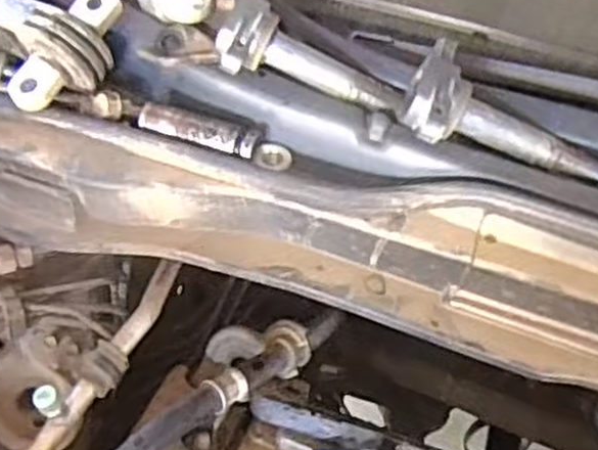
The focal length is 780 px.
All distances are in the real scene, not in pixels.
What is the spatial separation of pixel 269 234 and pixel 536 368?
0.632 feet

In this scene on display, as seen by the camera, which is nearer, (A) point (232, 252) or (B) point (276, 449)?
(A) point (232, 252)

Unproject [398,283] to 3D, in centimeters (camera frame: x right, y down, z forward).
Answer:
(6.6, 3.8, 53.0)

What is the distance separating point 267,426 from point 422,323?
0.598 ft

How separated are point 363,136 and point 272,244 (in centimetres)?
10.2

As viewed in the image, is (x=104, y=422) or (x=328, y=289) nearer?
(x=328, y=289)

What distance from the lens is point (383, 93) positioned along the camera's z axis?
0.52m

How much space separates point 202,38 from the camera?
0.53m

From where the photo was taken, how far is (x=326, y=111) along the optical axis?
0.51 meters

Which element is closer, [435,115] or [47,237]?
[435,115]

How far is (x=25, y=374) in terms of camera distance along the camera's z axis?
61.9 centimetres

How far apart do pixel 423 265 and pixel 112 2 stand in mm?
278

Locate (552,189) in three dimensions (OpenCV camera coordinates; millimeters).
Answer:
(154, -22, 485)

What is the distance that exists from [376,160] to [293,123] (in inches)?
2.33

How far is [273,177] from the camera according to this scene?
1.616 feet

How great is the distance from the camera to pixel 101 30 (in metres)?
0.53

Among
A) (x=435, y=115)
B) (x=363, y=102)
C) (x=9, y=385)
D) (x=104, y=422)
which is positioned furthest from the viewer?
(x=104, y=422)

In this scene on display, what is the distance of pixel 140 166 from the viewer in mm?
512

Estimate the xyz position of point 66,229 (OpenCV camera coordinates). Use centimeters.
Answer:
(-16.3, 0.3, 54.5)

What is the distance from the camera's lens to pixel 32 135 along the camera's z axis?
530 millimetres

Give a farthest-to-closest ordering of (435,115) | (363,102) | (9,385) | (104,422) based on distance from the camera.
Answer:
(104,422) → (9,385) → (363,102) → (435,115)

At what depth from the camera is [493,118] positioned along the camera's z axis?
49.0 centimetres

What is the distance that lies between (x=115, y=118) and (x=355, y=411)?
93.2 cm
